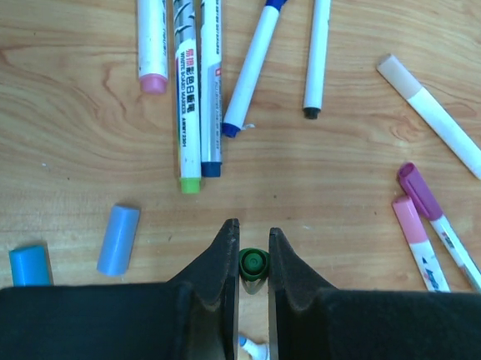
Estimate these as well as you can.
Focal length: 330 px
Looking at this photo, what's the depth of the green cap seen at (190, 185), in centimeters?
15.6
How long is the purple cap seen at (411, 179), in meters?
0.042
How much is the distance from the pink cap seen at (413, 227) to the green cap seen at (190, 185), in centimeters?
14.3
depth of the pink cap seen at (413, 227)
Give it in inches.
8.1
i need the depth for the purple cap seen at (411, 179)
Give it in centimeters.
20.4
